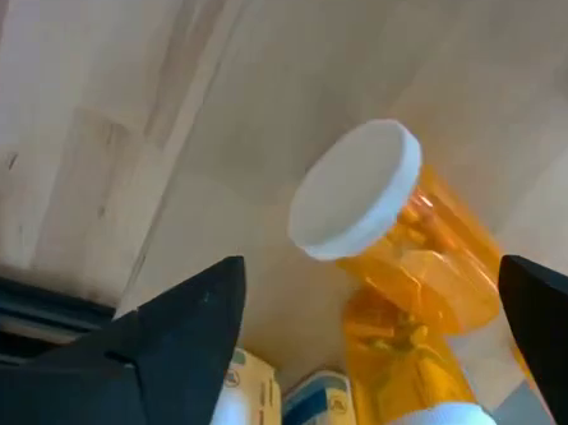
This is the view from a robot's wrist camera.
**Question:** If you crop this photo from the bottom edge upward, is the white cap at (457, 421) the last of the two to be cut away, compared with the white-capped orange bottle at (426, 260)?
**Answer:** No.

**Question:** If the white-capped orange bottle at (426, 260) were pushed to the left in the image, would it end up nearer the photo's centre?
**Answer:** Yes.

